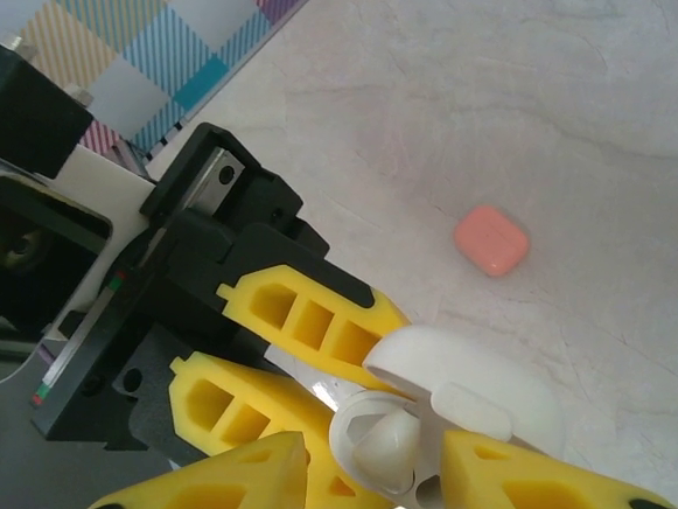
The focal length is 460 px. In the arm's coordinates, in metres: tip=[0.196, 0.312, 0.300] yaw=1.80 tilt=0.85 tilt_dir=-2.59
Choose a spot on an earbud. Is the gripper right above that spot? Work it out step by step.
Earbud: at (388, 450)
Going straight down, the gripper lands at: (380, 454)
Error right in the image ≈ 0.002 m
Error up in the image ≈ 0.001 m
Image right, in the arm's axes = (cos(yaw), sin(yaw)) = (cos(1.80), sin(1.80)) = (-0.227, 0.974)
Image up, in the arm's axes = (-sin(yaw), cos(yaw)) = (-0.974, -0.227)
Move = error right × image right + error up × image up = 0.002 × (-0.227, 0.974) + 0.001 × (-0.974, -0.227) = (-0.001, 0.002) m
Target = tip + move = (0.196, 0.312) + (-0.001, 0.002) = (0.195, 0.314) m
Length of the move = √((-0.001)² + 0.002²) = 0.002 m
Lined up (within 0.02 m)? 0.002 < 0.02, so yes
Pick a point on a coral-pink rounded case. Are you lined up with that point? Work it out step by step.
Coral-pink rounded case: at (493, 241)
Going straight down, the gripper lands at: (380, 454)
Error right in the image ≈ 0.011 m
Error up in the image ≈ 0.157 m
Image right, in the arm's axes = (cos(yaw), sin(yaw)) = (cos(1.80), sin(1.80)) = (-0.227, 0.974)
Image up, in the arm's axes = (-sin(yaw), cos(yaw)) = (-0.974, -0.227)
Move = error right × image right + error up × image up = 0.011 × (-0.227, 0.974) + 0.157 × (-0.974, -0.227) = (-0.155, -0.025) m
Target = tip + move = (0.196, 0.312) + (-0.155, -0.025) = (0.041, 0.287) m
Length of the move = √((-0.155)² + (-0.025)²) = 0.157 m
Lined up (within 0.02 m)? 0.157 ≥ 0.02, so no
